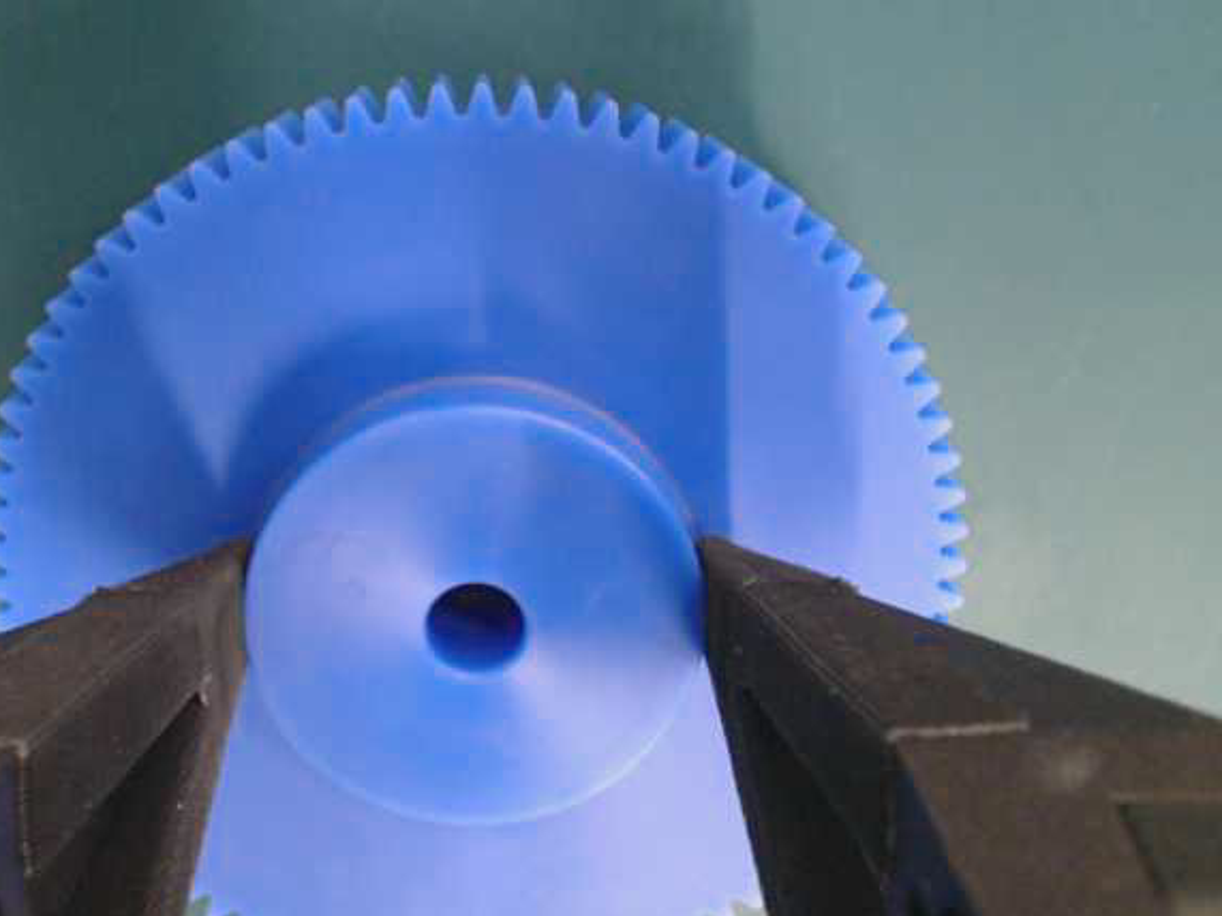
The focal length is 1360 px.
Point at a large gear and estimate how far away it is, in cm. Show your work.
Position in the image: (482, 352)
Endpoints: (209, 896), (710, 139)
Size in pixels = sqrt((710 - 209)^2 + (896 - 139)^2) = 908 px
True size ≈ 12.0 cm
Depth = focal length * true size / size in pixels = 1360 * 12.0 / 908 = 18.0 cm
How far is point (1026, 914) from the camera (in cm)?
8.6
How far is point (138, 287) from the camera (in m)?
0.166
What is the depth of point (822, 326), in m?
0.169
